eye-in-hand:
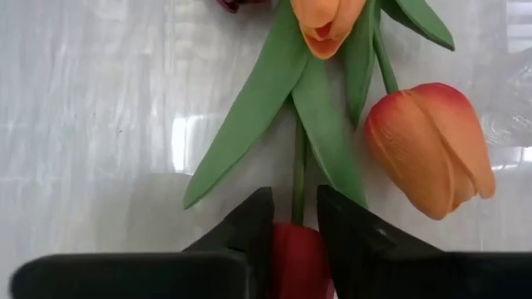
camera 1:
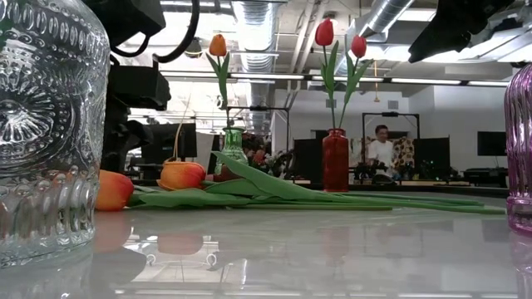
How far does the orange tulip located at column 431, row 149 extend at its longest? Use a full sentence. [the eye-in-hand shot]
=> The true length of the orange tulip located at column 431, row 149, not its pixel size, is 4 cm.
